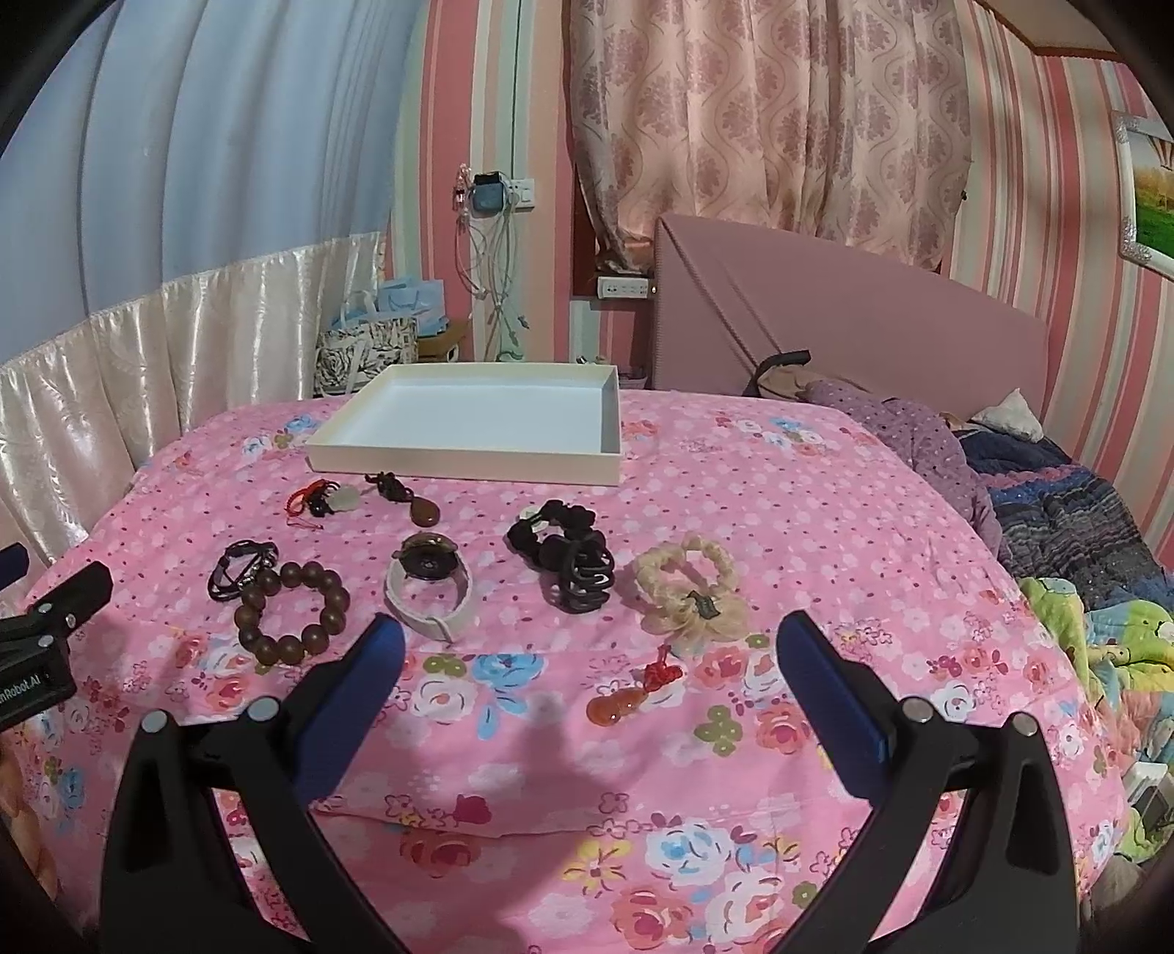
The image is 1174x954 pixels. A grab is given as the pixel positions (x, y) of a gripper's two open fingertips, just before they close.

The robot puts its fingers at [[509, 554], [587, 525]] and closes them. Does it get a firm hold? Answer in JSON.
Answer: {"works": false, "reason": "misses"}

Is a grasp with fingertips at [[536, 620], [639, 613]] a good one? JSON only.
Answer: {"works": false, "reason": "misses"}

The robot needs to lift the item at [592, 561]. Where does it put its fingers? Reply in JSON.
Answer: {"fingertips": [[530, 578], [626, 579]]}

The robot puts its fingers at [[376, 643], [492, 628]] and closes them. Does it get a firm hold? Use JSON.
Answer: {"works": false, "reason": "slips"}

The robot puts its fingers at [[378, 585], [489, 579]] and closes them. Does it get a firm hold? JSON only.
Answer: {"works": true}

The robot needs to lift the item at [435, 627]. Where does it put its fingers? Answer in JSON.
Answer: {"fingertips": [[376, 611], [487, 581]]}

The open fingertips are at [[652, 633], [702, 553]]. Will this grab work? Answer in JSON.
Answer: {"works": true}

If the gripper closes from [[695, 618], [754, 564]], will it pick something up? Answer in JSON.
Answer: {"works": false, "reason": "finger_hits_object"}

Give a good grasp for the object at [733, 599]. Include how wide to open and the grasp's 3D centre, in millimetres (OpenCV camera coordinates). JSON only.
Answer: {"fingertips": [[647, 617], [703, 561]], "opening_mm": 72, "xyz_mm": [62, 72, 300]}

